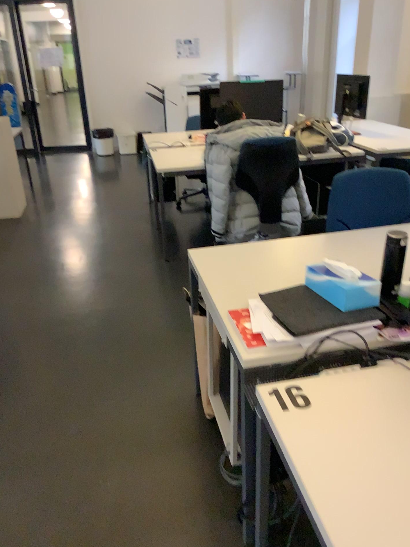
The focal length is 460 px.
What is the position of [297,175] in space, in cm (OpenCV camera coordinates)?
(63, -67, 317)

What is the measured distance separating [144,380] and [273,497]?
95 cm

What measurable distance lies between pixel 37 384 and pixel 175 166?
6.29 feet

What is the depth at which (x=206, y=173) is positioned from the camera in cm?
324

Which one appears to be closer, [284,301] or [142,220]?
[284,301]

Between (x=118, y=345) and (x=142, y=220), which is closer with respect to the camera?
(x=118, y=345)

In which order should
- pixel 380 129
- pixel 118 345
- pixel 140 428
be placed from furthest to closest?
pixel 380 129, pixel 118 345, pixel 140 428

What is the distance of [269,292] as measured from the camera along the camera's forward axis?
146cm

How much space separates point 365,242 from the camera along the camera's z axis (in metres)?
1.90

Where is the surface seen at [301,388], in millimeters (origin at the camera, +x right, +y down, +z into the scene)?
(226, 270, 1088)

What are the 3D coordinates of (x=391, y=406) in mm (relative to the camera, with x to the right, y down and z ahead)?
(412, 294, 1032)

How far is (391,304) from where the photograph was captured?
131 centimetres

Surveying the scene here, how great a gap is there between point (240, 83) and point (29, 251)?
230 cm

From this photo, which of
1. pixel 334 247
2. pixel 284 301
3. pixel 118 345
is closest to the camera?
pixel 284 301

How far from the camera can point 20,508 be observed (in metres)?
1.66

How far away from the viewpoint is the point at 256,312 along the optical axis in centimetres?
136

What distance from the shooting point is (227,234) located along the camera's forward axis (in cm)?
330

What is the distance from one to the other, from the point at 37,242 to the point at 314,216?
242 centimetres

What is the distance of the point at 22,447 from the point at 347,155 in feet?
10.3

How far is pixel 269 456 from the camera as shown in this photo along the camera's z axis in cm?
122

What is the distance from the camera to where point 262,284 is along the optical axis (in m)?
1.58

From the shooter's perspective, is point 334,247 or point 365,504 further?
point 334,247

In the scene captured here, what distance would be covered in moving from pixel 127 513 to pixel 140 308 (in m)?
1.49
